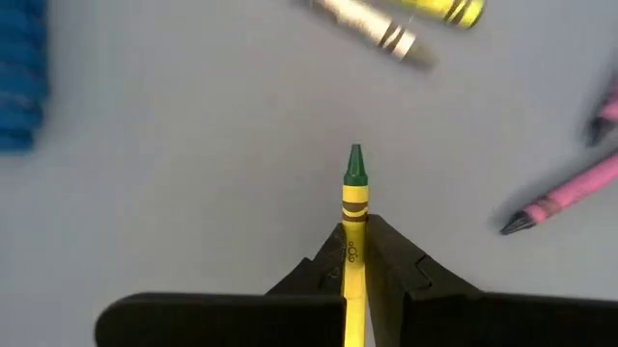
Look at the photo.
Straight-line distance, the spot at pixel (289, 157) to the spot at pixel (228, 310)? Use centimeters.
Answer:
10.1 cm
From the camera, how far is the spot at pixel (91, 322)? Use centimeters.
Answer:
13.9 cm
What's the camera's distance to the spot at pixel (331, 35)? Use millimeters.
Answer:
130 mm
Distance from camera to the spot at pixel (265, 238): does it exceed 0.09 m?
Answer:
yes
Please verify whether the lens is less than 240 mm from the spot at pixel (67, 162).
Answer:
yes
